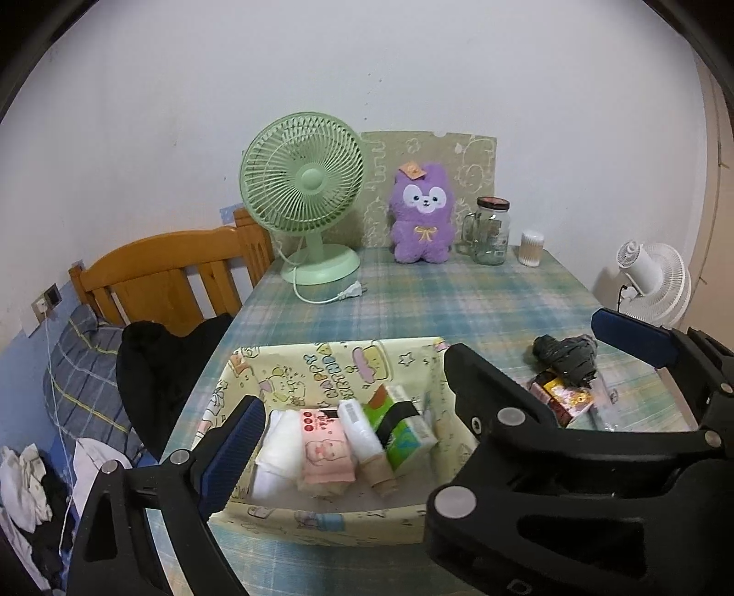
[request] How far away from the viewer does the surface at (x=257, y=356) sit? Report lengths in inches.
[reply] 9.7
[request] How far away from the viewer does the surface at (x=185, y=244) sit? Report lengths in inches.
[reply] 24.6
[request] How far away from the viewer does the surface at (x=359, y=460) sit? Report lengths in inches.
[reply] 8.6
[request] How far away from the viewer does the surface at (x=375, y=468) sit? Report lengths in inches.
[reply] 8.1
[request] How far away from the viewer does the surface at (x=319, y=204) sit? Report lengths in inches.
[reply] 16.8
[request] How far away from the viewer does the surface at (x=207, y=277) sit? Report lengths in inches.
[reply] 27.3
